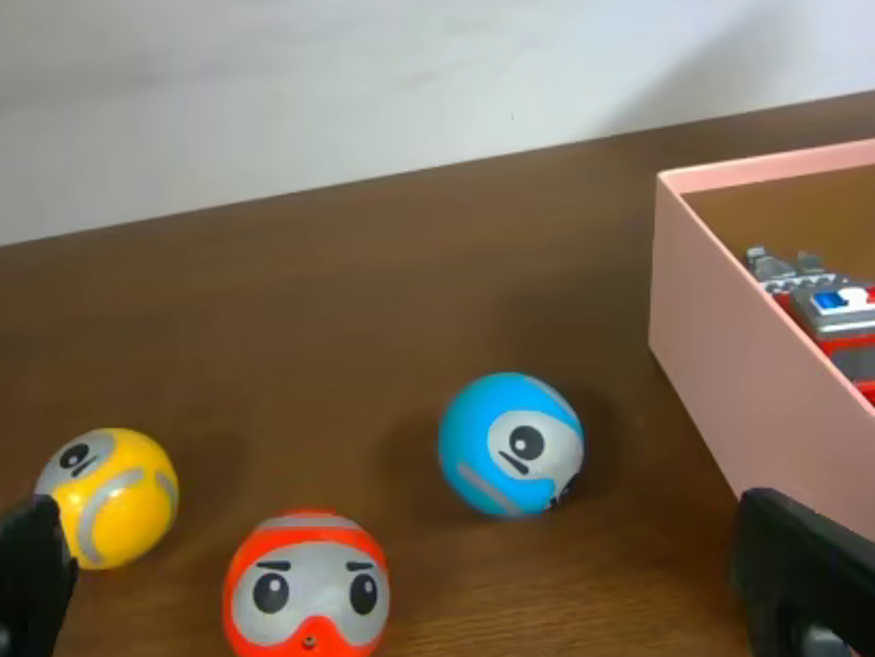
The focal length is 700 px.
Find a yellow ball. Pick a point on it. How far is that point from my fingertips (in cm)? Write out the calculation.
Where the fingertips would meet: pixel (400, 529), depth ≈ 9.5 cm
Yellow ball: pixel (108, 478), depth ≈ 27.6 cm
Forward = object depth − fingertip depth = 27.6 − 9.5 = 18.1 cm
Right of the fingertips ≈ -11.9 cm
Down from the fingertips ≈ 4.4 cm
Distance = √(forward² + right² + down²) = √(18.1² + (-11.9)² + 4.4²) = 22.1 cm
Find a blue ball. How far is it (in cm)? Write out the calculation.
Pixel: (512, 439)
Opposite edges: (439, 444), (582, 444)
Size in the image = 582 − 439 = 143 px
Actual size ≈ 5.6 cm
Distance = focal length × actual size ÷ size in the image = 700 × 5.6 ÷ 143 = 27.4 cm
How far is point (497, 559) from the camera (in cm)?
28.0
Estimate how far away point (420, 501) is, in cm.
31.1
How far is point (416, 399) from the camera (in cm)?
36.8
